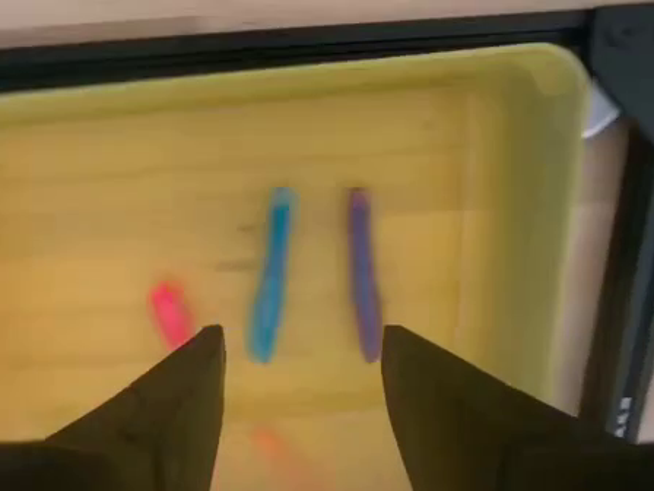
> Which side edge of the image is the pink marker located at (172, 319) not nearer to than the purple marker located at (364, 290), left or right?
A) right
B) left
A)
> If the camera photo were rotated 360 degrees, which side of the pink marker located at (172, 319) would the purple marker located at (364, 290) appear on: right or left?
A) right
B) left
A)
